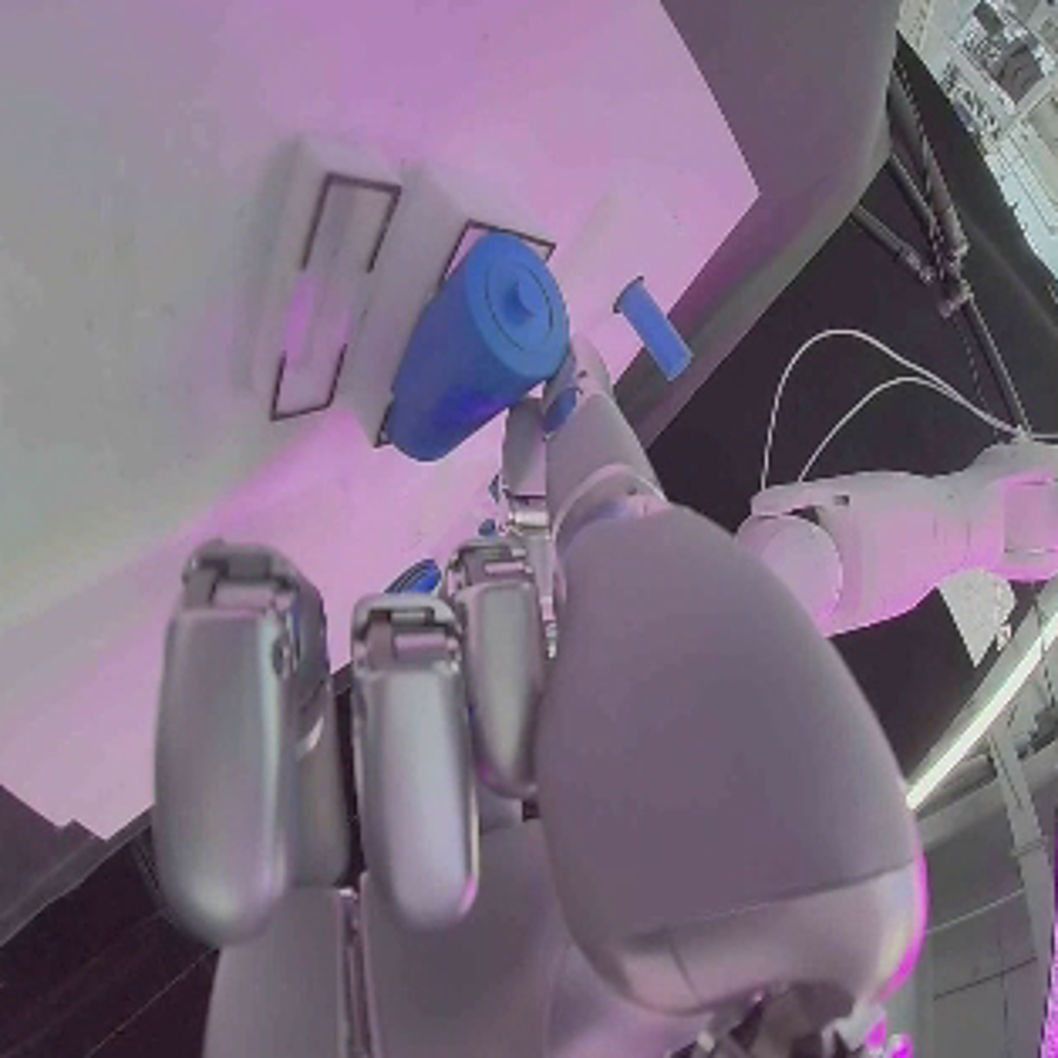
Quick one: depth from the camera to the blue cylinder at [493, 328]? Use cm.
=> The depth is 9.9 cm.
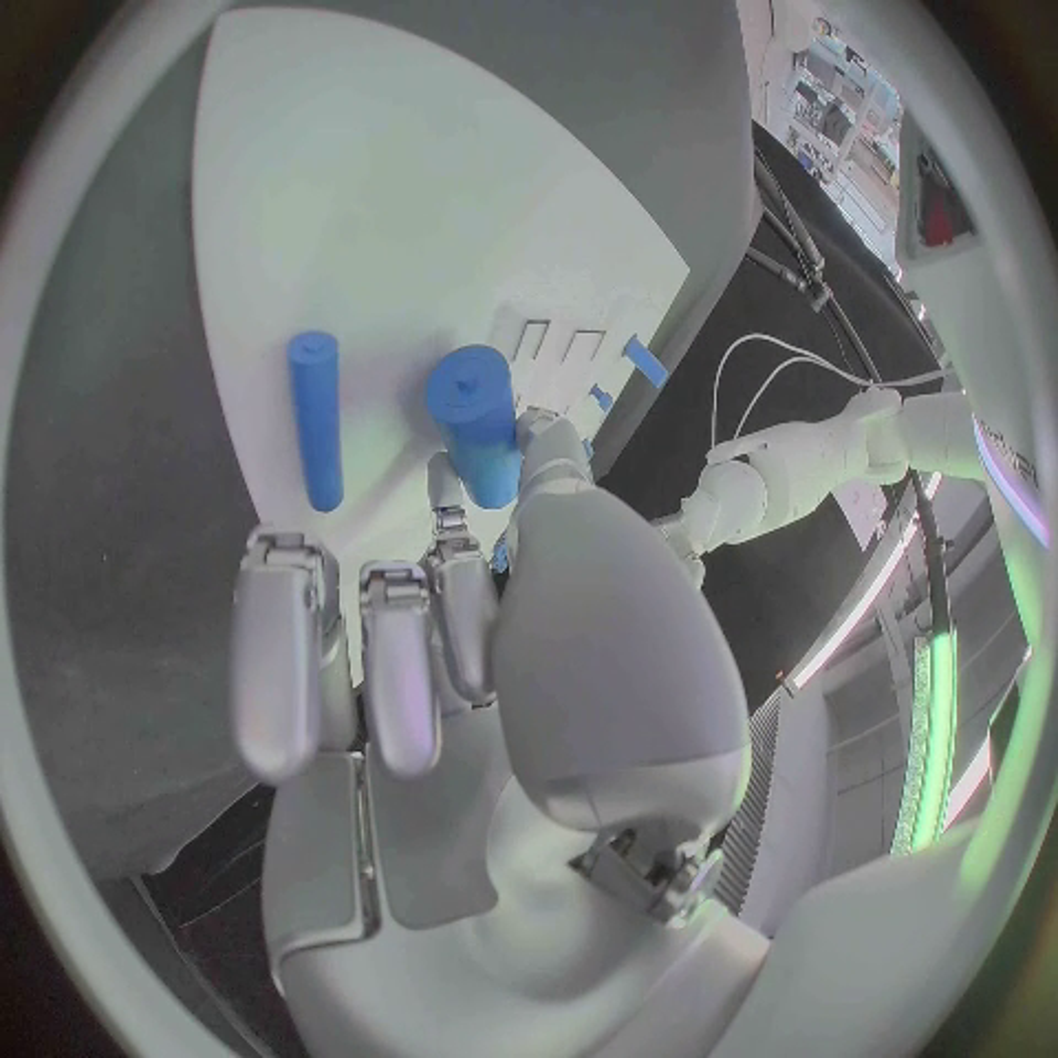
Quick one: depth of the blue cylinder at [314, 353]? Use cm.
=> The depth is 6.1 cm.
